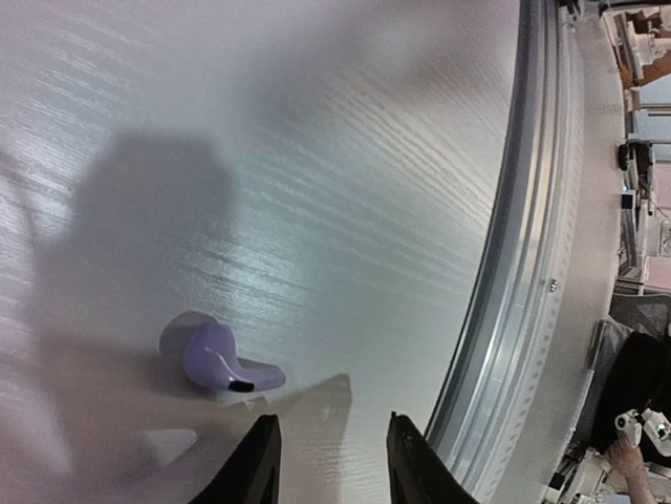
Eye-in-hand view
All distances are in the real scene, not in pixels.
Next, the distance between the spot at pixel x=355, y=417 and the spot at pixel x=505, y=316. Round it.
0.12 metres
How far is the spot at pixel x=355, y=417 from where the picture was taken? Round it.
0.12 metres
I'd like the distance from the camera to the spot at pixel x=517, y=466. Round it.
0.28 metres
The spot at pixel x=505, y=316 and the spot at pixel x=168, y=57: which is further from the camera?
the spot at pixel x=505, y=316
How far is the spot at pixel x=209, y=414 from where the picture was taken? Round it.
0.09 metres
